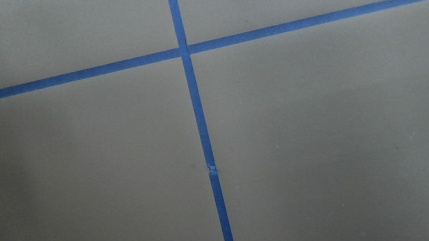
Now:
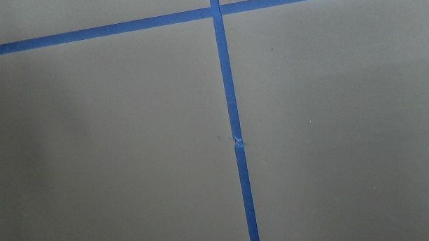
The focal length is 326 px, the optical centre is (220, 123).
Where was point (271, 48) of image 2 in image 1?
[237, 81]
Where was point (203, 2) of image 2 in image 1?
[171, 44]
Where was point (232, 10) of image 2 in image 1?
[199, 49]
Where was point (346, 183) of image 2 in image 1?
[315, 202]
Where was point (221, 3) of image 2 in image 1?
[188, 43]
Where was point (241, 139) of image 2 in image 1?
[214, 167]
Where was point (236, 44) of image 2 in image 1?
[205, 79]
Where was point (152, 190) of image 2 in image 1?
[134, 219]
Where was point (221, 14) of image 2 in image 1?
[189, 53]
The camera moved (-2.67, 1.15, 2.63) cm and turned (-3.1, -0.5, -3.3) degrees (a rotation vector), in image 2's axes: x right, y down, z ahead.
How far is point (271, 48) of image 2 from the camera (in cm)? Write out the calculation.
Same point in image 1: (237, 81)
Lens distortion: small
Corrected for the turn = (237, 81) rotated by (3.1, 0.5, 3.3) degrees = (243, 64)
Shift in x = 243 - 271 = -28 px
Pixels from centre = 243 - 220 = 23 px
Depth = (focal length · move right - pixels from centre · move ahead) / shift = (326 · (-2.67) - 23 · 2.63) / (-28) = (-870.42 - 60.49) / (-28) = -930.91 / (-28) = 33.2 cm
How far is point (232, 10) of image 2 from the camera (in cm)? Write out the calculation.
Same point in image 1: (199, 49)
Lens distortion: small
Corrected for the turn = (199, 49) rotated by (3.1, 0.5, 3.3) degrees = (206, 29)
Shift in x = 206 - 232 = -26 px
Pixels from centre = 206 - 220 = -14 px
Depth = (focal length · move right - pixels from centre · move ahead) / shift = (326 · (-2.67) - (-14) · 2.63) / (-26) = (-870.42 - (-36.82)) / (-26) = -833.6 / (-26) = 32.1 cm
